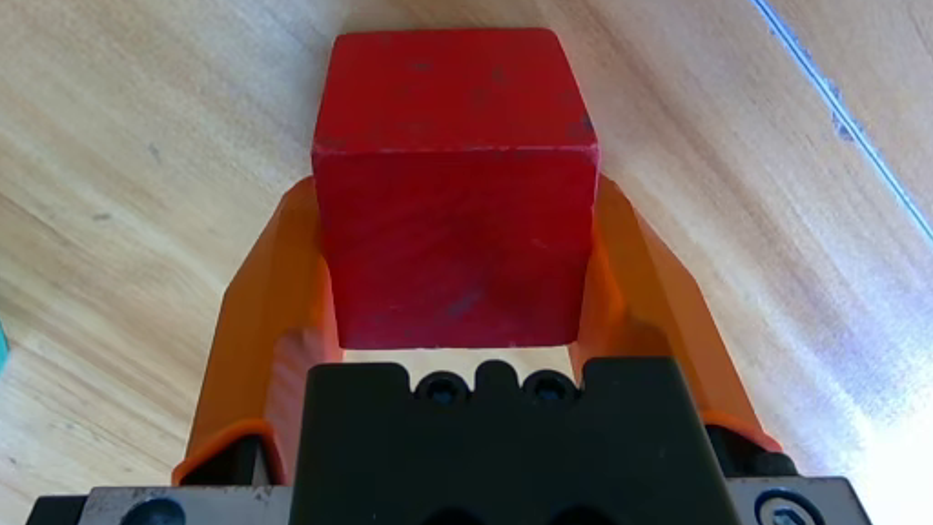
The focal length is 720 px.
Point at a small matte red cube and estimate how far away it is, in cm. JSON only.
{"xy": [454, 152], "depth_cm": 9.8}
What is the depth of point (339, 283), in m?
0.113
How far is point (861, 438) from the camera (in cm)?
18.8
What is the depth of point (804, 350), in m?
0.171
